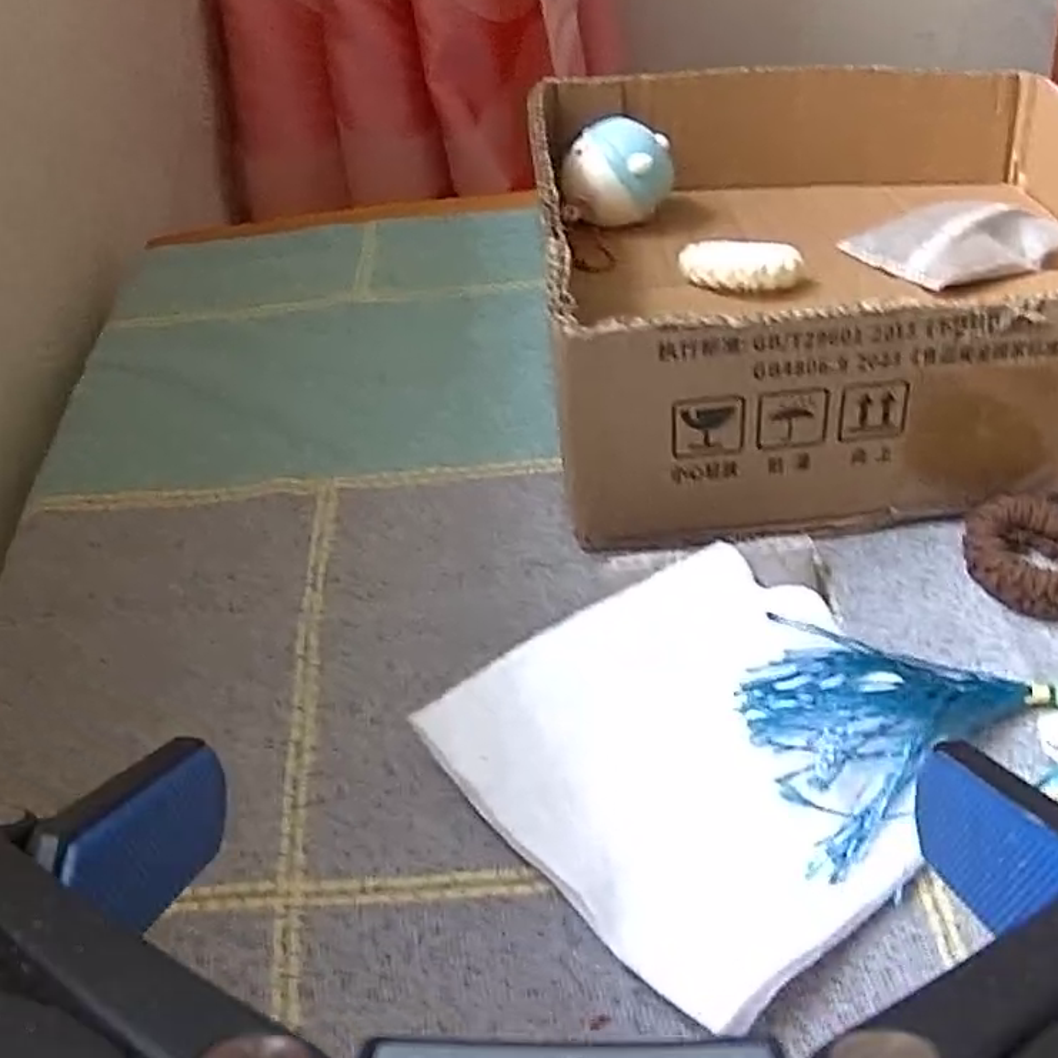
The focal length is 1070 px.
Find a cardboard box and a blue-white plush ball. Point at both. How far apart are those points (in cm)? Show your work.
Cardboard box: at (941, 410), depth ~ 29.7 cm
Blue-white plush ball: at (613, 170), depth ~ 43.6 cm
Offset across the image ~ 14.5 cm
Depth offset = 43.6 - 29.7 = 13.9 cm
Total distance = sqrt(offset across the image**2 + depth offset**2) = sqrt(14.5**2 + 13.9**2) = 20.1 cm
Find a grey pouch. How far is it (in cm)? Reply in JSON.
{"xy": [953, 240], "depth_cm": 40.2}
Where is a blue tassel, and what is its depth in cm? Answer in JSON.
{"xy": [853, 708], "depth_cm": 24.2}
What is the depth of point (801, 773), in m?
0.236
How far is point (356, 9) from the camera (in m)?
0.737
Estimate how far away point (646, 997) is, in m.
0.210
